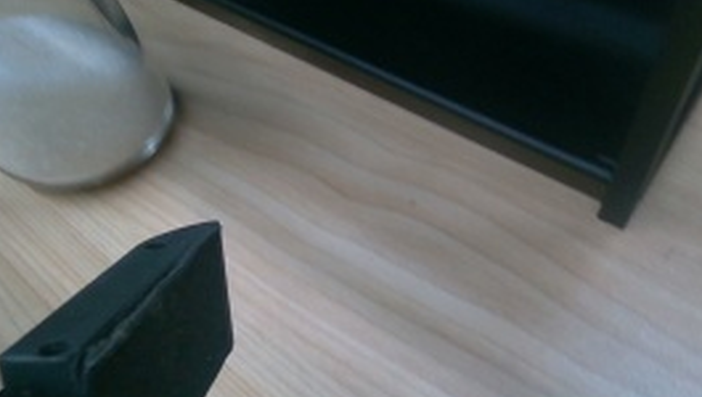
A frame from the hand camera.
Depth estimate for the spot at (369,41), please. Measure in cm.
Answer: 23.5 centimeters.
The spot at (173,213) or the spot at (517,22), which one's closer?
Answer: The spot at (173,213).
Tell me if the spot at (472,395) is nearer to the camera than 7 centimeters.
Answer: No.
